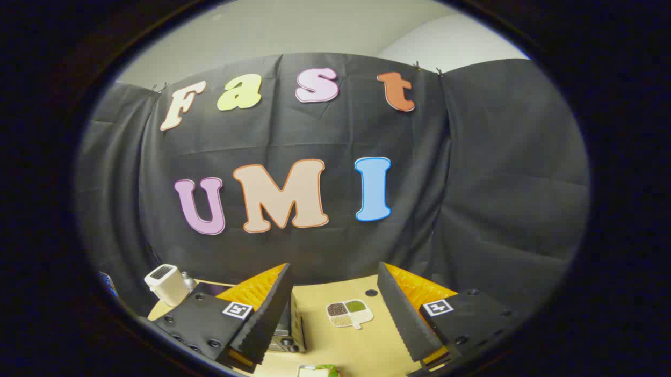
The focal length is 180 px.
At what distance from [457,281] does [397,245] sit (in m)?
0.419

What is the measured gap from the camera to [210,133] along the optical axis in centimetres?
60.5

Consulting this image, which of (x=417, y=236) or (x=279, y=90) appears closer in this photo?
(x=279, y=90)

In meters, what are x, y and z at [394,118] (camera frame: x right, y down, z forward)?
(0.271, -0.376, 0.735)

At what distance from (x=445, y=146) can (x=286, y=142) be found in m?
0.781

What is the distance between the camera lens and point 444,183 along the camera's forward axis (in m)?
0.799

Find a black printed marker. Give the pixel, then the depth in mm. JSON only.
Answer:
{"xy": [237, 310], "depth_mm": 56}

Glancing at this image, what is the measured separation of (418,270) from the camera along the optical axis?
33.80 inches

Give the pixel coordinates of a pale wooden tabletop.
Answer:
[366, 350]

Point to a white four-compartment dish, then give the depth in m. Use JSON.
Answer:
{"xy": [350, 313], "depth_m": 0.480}

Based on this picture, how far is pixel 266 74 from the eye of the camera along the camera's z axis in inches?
24.23

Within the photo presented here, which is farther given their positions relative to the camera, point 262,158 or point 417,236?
point 417,236

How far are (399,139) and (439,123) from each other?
0.890 ft

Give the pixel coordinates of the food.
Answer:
(320, 373)

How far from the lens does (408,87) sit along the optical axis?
0.729 metres

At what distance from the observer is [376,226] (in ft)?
2.496

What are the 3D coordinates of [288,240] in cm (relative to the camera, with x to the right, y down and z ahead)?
(-20.1, 25.2, 69.6)

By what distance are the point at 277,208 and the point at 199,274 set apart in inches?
27.11

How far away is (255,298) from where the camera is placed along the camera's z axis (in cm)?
7.8

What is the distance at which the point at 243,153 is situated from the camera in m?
0.637

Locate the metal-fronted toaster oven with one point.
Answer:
(288, 331)
